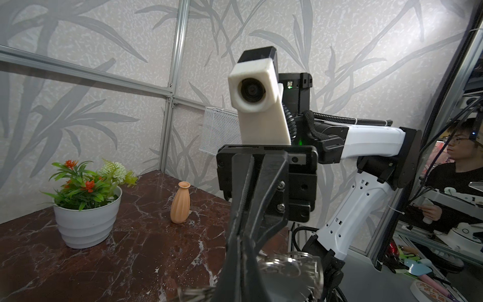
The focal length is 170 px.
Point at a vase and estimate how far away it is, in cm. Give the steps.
Location: (180, 206)
Opposite edges: (178, 223), (183, 181)
Apparent size = √((183 - 178)² + (223 - 181)²) = 42 px
Physical size ≈ 13.2 cm
Distance from the camera = focal length × physical size / apparent size = 170 × 13.2 / 42 = 53.4 cm
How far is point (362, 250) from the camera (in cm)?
66.9
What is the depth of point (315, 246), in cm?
41.8
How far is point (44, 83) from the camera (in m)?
0.449
